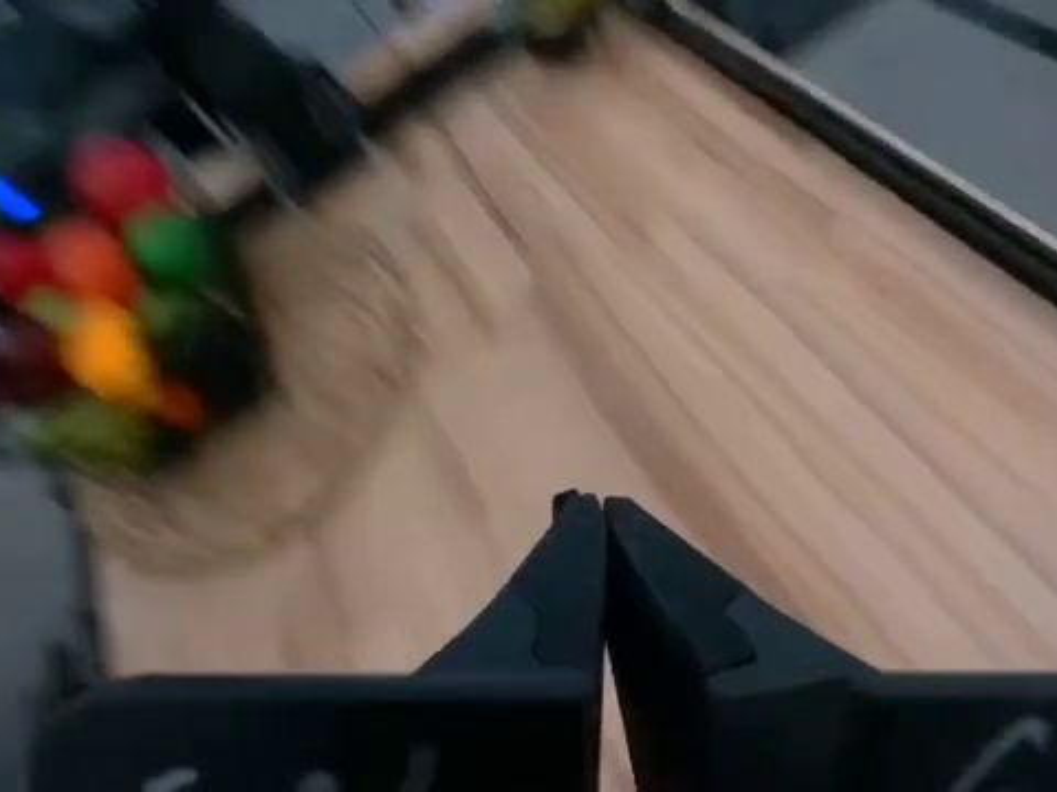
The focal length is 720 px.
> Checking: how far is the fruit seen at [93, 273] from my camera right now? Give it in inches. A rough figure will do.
About 23 in.
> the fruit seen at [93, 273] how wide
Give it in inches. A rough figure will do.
I'd put it at 2 in.
